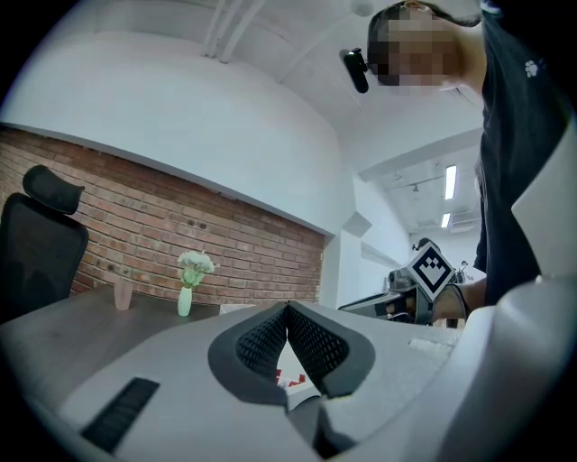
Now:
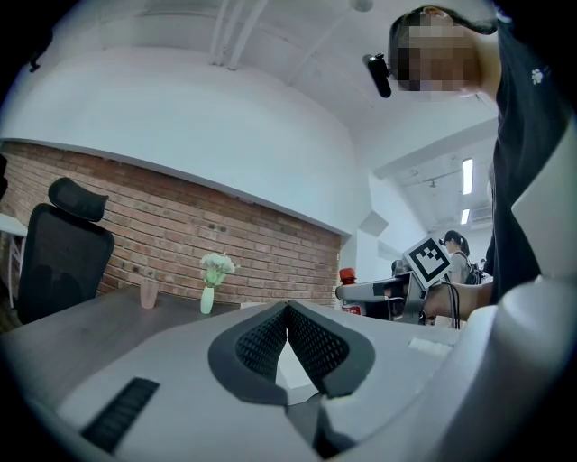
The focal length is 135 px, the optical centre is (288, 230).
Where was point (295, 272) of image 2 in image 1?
[278, 272]
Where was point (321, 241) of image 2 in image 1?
[305, 240]
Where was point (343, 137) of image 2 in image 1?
[330, 139]
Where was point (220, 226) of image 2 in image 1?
[200, 223]
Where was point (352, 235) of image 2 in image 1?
[335, 236]
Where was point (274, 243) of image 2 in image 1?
[257, 241]
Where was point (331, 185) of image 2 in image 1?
[316, 185]
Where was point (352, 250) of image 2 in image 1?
[336, 250]
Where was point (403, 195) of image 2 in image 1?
[386, 198]
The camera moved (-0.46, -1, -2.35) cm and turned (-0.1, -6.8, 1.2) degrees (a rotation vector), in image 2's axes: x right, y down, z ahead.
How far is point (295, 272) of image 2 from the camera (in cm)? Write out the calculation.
In image 1: (278, 272)
Lens distortion: small
Without the rotation = (278, 272) rotated by (0.1, 6.8, -1.2) degrees = (295, 272)
Parallax in x = 295 - 295 = 0 px, too small to triangulate
Depth ~ 103.0 cm
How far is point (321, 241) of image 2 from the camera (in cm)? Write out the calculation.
In image 1: (305, 240)
Lens distortion: small
Without the rotation = (305, 240) rotated by (0.1, 6.8, -1.2) degrees = (322, 239)
Parallax in y = 239 - 241 = -2 px, too small to triangulate
Depth ~ 122.0 cm
